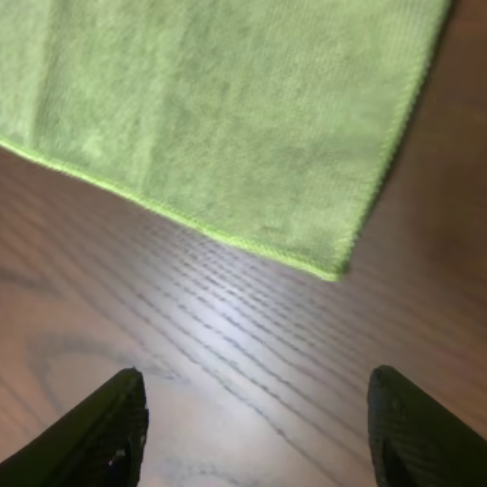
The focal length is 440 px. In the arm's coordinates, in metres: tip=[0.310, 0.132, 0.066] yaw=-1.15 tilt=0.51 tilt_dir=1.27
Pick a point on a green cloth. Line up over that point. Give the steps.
Green cloth: at (221, 107)
Spot straight below the gripper: (332, 316)
Offset right in the picture ≈ -0.044 m
Offset up in the picture ≈ 0.080 m
Picture right, in the arm's axes = (cos(yaw), sin(yaw)) = (cos(-1.15), sin(-1.15)) = (0.408, -0.913)
Picture up, in the arm's axes = (-sin(yaw), cos(yaw)) = (0.913, 0.408)
Move = offset right · picture right + offset up · picture up = -0.044 · (0.408, -0.913) + 0.080 · (0.913, 0.408) = (0.055, 0.073) m
New position = tip + move = (0.310, 0.132) + (0.055, 0.073) = (0.365, 0.205) m
Distance to move = √(0.055² + 0.073²) = 0.091 m
Lined up to begin with (within 0.02 m)? 0.091 ≥ 0.02, so no
